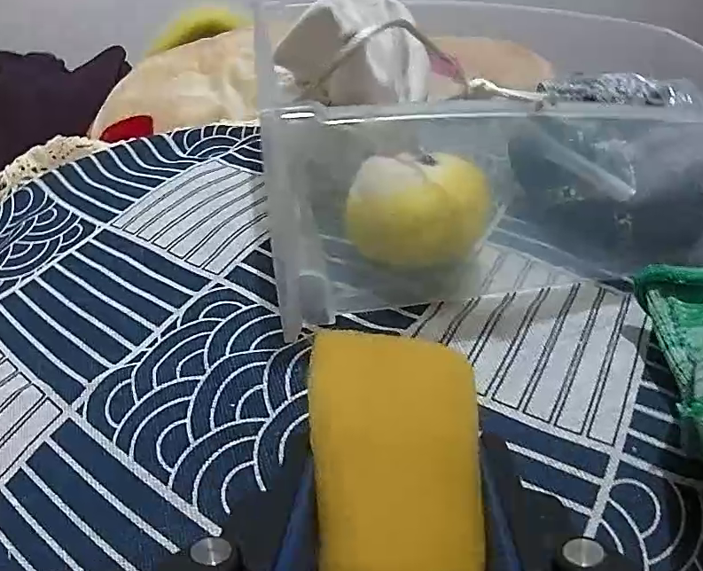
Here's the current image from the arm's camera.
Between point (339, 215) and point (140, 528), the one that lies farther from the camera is point (339, 215).
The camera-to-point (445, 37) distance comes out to 28 cm.
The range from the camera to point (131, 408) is 15 cm.
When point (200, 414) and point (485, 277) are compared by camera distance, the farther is point (485, 277).
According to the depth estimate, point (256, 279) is 20 cm from the camera.
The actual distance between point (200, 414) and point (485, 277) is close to 10 cm.
